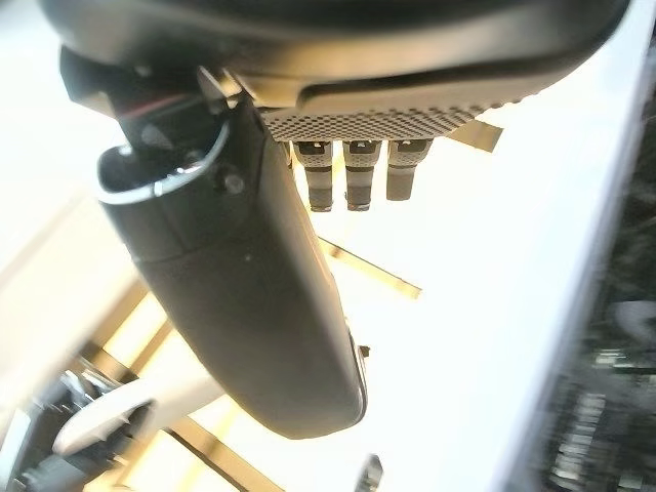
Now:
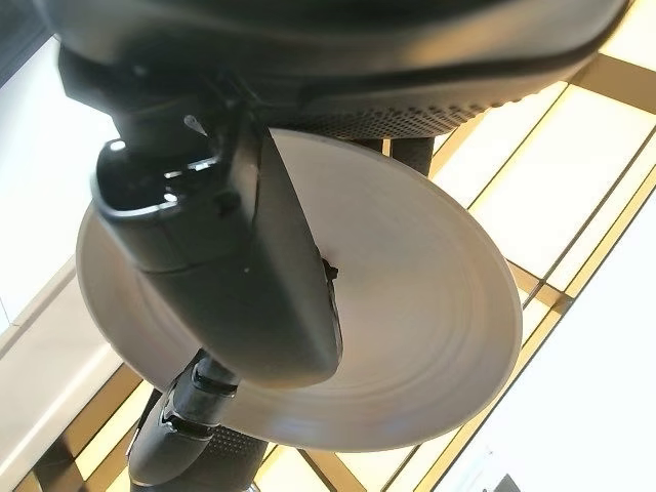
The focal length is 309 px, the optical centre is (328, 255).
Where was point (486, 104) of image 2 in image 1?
on the gripper
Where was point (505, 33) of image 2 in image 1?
on the gripper
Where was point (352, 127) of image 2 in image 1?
on the gripper
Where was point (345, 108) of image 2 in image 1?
on the gripper
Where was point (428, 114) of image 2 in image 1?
on the gripper
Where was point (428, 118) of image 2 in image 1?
on the gripper
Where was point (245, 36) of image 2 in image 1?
on the gripper
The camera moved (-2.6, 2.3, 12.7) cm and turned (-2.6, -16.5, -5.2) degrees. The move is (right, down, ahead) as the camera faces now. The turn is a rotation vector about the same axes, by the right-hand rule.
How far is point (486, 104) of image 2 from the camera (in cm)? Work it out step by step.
Match in image 1: it moves with the camera, so can't triangulate
Estimated depth ≈ 5.9 cm
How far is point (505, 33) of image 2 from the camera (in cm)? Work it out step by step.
Match in image 1: it moves with the camera, so can't triangulate
Estimated depth ≈ 4.2 cm
